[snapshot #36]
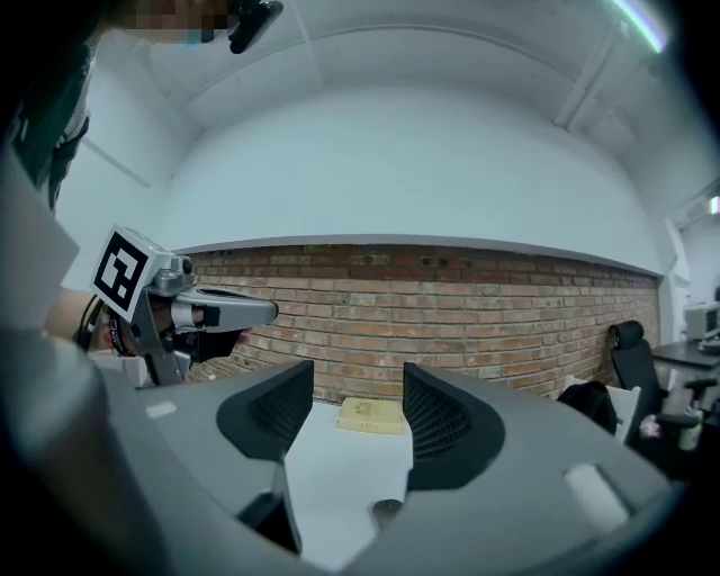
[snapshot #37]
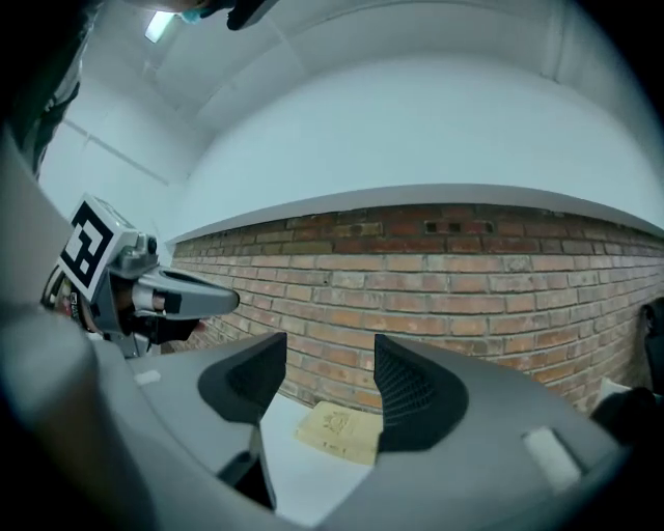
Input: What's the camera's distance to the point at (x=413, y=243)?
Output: 44.6 cm
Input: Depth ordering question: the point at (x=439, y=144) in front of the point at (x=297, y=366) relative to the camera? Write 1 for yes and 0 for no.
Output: 1
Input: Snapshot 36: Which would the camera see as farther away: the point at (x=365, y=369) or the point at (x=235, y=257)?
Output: the point at (x=235, y=257)
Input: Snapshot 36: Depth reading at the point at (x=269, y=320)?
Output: 16.6 cm
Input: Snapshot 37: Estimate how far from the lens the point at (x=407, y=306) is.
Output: 40.8 cm
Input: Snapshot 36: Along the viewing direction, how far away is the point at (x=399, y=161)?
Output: 65.2 cm
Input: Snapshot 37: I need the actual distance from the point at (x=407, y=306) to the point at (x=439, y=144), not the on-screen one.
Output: 48.6 cm
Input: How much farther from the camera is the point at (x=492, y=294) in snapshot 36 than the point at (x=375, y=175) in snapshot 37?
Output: 21.8 cm
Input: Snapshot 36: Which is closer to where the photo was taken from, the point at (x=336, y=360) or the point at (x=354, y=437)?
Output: the point at (x=354, y=437)
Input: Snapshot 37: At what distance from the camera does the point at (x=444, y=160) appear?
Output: 32.9 cm
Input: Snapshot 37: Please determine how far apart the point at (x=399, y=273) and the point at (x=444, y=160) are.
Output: 34.7 cm
